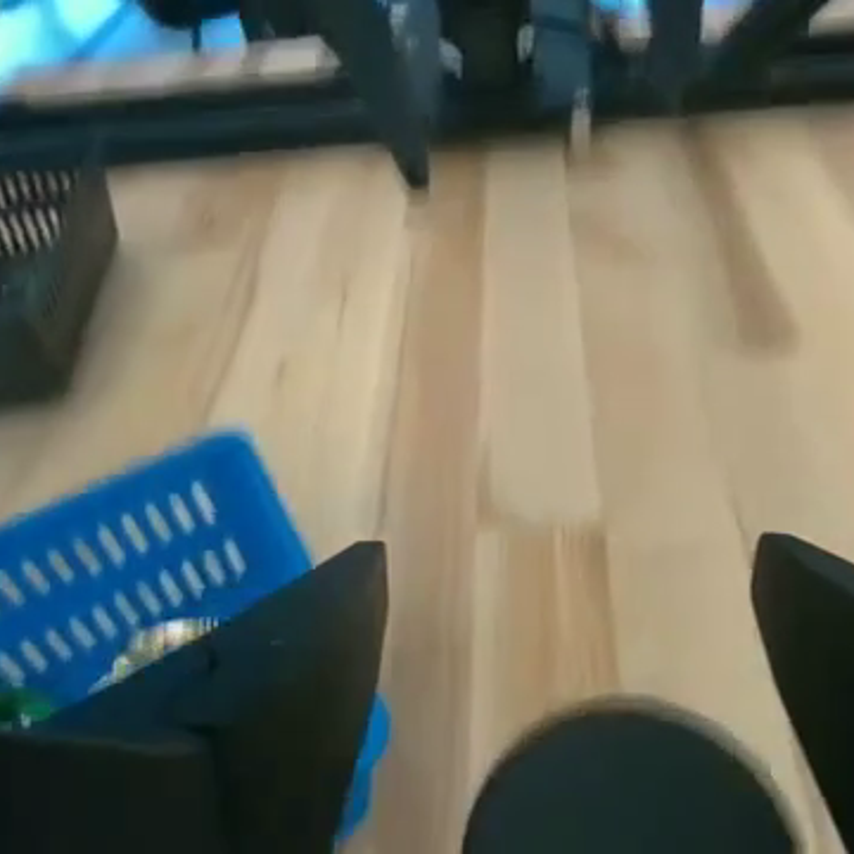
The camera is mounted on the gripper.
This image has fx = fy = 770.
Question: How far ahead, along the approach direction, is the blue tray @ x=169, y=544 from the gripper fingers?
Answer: Approximately 4.2 in.

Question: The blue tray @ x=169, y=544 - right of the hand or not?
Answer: No

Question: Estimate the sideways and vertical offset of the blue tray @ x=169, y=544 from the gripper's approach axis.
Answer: Left by 4.4 in; down by 2.1 in.

